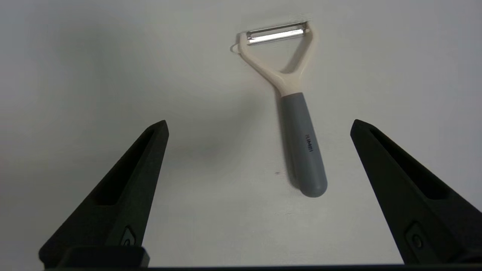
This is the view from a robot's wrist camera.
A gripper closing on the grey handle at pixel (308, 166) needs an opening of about 0.9 inches.
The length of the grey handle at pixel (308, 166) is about 3.3 inches.
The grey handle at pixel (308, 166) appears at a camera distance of 7.4 inches.
